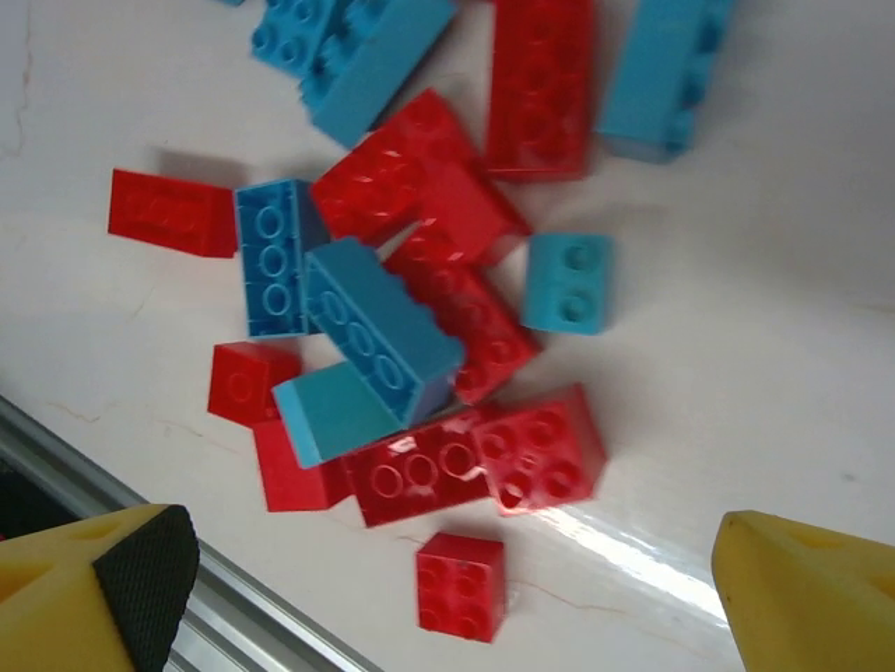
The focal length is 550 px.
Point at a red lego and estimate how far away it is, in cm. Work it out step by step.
Location: (182, 216)
Edges: (168, 247), (180, 181)
Size in the image = √((180 − 168)² + (247 − 181)²) = 67 px
Physical size ≈ 3.0 cm
Distance = focal length × physical size / size in the image = 550 × 3.0 / 67 = 24.6 cm
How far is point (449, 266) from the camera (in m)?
0.198
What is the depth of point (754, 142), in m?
0.174
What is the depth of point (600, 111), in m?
0.192
